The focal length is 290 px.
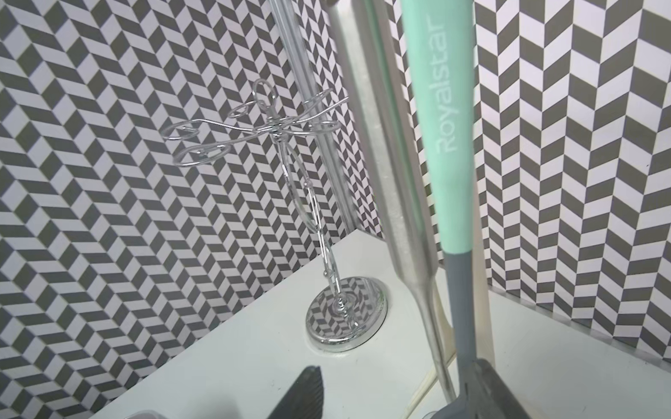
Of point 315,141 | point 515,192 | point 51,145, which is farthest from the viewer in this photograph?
point 315,141

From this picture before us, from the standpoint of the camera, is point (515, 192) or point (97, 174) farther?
point (97, 174)

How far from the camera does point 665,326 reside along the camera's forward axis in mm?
273

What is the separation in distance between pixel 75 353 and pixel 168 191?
0.283 meters

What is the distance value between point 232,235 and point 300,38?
15.84 inches

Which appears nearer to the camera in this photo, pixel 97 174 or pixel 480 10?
pixel 480 10

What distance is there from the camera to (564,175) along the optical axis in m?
0.292

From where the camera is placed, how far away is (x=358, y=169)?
62.8 cm

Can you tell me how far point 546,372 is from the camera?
1.069 ft

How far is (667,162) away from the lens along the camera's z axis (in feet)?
0.713

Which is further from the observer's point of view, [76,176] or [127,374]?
[127,374]

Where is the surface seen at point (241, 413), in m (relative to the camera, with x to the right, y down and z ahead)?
(-0.129, 0.271, 0.427)

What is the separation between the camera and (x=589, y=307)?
0.337m

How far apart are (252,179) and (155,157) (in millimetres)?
170

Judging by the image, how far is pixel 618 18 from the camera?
0.683 ft

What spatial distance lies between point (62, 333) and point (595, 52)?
2.594 ft

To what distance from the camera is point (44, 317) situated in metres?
0.505

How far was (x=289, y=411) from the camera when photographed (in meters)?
0.075

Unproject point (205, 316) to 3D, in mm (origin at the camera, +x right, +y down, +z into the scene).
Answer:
(-266, 211, 642)

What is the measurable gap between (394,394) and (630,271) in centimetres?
31.5

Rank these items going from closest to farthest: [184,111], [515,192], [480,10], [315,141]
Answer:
[480,10], [515,192], [184,111], [315,141]

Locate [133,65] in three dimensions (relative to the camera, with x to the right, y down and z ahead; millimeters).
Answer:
(-311, -211, 496)

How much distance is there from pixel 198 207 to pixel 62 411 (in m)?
0.371
